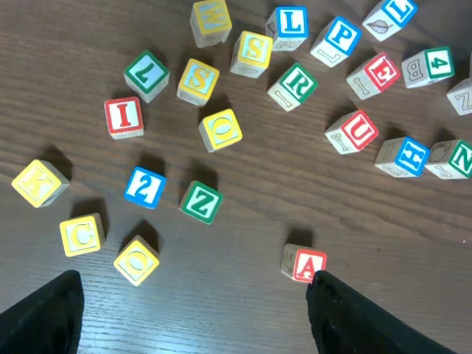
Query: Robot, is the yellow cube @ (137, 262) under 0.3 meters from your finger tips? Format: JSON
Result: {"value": true}
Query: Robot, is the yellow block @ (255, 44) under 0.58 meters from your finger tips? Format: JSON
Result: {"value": true}
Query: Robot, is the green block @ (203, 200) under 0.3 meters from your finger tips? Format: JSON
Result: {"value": true}
